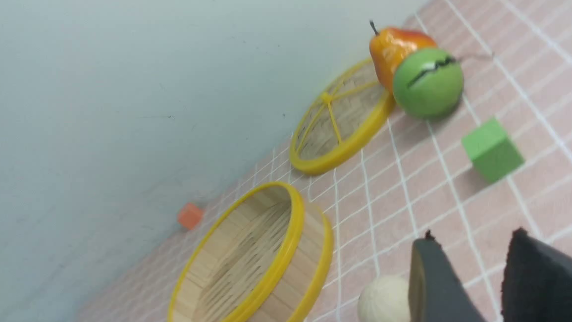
the point at (532, 91) depth estimate - 43 cm
the point at (210, 36) depth - 75 cm
the point at (532, 91) ↔ the point at (241, 285) distance - 37 cm
the point at (324, 10) depth value - 73 cm
distance camera to the point at (463, 54) - 56 cm
